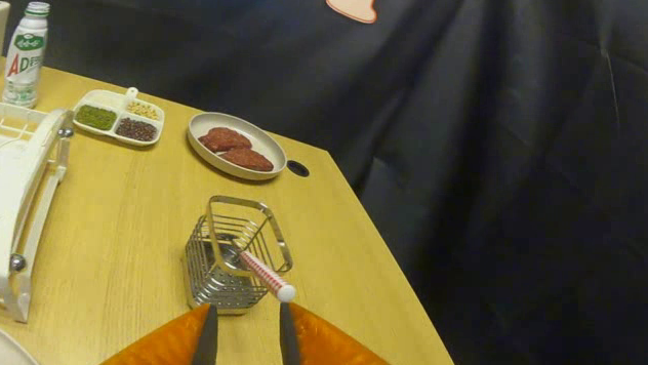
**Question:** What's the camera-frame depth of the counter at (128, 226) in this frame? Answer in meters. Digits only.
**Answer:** 0.312

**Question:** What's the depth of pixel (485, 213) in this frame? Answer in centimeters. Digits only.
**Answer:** 86.9

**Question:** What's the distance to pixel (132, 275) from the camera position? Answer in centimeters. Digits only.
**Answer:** 26.3

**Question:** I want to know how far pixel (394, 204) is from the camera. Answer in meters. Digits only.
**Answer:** 1.067

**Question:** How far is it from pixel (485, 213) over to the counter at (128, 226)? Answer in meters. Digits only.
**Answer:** 0.870

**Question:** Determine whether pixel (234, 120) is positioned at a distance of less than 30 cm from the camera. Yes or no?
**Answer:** no

